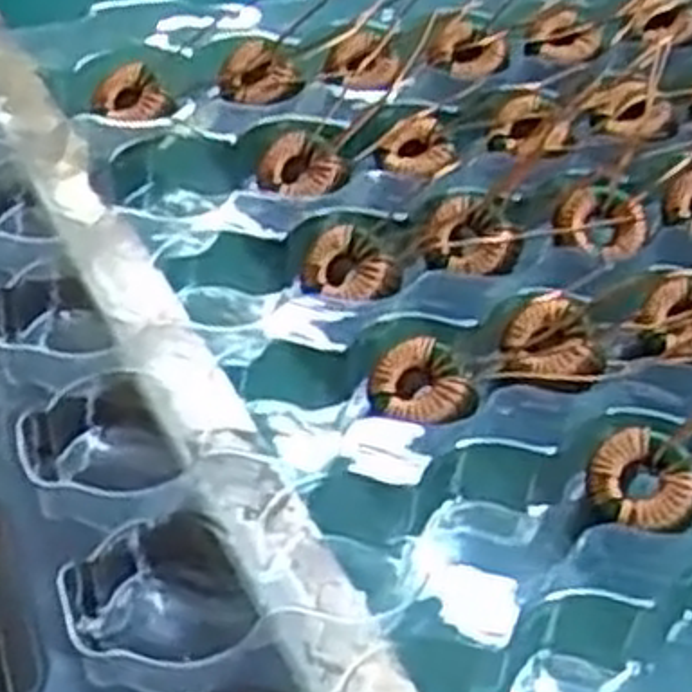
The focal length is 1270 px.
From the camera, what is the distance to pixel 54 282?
0.951 ft

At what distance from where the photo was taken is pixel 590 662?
0.242 meters

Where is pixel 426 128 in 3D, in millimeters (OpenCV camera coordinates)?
(21, -57, 332)

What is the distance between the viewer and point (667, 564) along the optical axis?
249 millimetres

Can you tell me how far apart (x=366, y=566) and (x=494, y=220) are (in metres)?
0.094

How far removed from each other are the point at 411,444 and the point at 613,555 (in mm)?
44

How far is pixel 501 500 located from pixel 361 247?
6.6 centimetres

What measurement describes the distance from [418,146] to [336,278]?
55mm

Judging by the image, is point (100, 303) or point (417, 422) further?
point (100, 303)

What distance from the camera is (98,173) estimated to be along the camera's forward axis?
1.068ft

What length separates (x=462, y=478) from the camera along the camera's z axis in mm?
262

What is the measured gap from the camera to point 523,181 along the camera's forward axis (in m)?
0.319

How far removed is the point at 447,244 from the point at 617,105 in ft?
0.266

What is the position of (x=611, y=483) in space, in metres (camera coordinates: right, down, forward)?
(0.053, 0.027, 0.261)

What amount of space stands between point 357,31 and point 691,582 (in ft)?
0.577

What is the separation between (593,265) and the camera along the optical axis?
304 mm

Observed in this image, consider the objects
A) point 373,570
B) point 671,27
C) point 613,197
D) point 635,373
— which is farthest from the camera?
point 671,27

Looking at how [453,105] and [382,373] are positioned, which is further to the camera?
[453,105]

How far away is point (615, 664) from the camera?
9.49 inches

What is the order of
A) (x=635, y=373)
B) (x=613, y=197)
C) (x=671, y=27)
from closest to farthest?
1. (x=635, y=373)
2. (x=613, y=197)
3. (x=671, y=27)

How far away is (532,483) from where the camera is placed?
0.865 ft

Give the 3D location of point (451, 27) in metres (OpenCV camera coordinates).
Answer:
(0.030, -0.089, 0.358)

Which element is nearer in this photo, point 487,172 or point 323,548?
point 323,548
